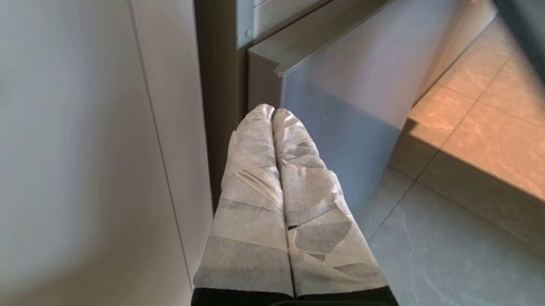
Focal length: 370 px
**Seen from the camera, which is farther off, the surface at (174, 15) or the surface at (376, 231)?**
The surface at (376, 231)

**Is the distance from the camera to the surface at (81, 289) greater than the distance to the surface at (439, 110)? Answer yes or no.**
No

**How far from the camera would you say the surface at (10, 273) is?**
332 millimeters

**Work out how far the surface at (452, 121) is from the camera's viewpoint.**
1568 millimeters

